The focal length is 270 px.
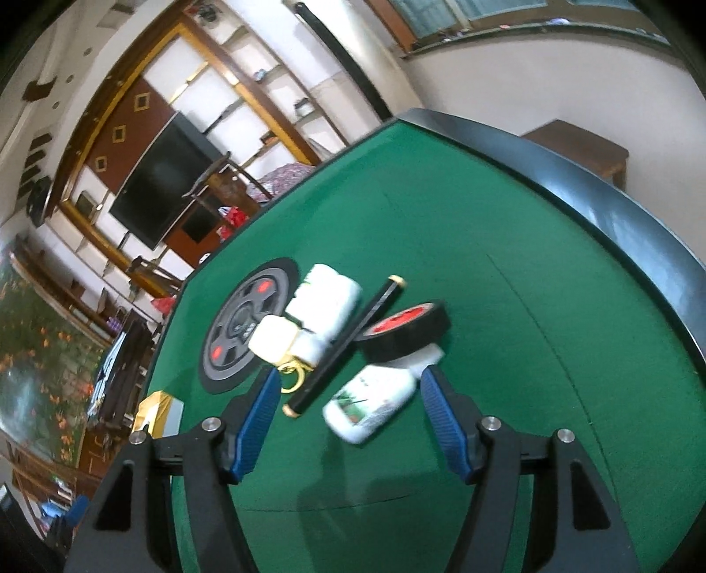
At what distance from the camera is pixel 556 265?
0.153 meters

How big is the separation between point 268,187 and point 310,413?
191.3 cm

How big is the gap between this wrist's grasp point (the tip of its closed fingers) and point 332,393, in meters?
0.088

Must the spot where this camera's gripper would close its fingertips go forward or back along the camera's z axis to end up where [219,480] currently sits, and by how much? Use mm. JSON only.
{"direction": "back", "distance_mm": 78}

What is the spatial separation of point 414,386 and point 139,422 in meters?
0.523

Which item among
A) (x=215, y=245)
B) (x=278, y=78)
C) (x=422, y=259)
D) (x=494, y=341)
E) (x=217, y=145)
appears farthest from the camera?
(x=215, y=245)

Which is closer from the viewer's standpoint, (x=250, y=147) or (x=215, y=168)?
(x=215, y=168)

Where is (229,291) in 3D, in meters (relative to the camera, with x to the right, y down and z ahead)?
(-0.230, -0.011, 0.480)

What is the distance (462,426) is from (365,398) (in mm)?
83

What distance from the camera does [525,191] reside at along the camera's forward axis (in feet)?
0.680

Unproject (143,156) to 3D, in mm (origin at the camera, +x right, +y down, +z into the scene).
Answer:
(-1746, -1188, 1554)

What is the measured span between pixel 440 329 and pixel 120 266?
3300 mm

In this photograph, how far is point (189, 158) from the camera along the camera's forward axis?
1703 mm

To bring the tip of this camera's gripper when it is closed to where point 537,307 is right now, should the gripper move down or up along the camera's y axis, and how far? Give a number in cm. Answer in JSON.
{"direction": "up", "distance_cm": 3.0}

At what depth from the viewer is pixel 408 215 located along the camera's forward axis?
29.2cm

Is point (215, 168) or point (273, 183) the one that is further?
point (273, 183)

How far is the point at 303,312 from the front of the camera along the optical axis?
25.1 cm

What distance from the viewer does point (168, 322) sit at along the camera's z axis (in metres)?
0.649

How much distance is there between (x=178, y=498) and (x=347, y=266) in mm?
370

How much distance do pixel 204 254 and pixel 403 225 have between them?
2626 millimetres

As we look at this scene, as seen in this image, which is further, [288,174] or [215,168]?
[288,174]

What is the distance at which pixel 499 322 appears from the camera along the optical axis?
16.0 cm

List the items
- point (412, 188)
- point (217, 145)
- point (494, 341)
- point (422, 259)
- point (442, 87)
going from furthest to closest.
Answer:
point (217, 145) > point (442, 87) > point (412, 188) > point (422, 259) > point (494, 341)

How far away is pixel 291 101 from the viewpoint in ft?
5.485

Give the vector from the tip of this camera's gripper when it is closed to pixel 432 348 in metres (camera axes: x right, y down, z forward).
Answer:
(0.049, -0.005, 0.031)

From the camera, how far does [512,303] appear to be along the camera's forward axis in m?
0.162

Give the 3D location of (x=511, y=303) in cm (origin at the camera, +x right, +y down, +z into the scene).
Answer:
(10.9, 0.4, 16.2)
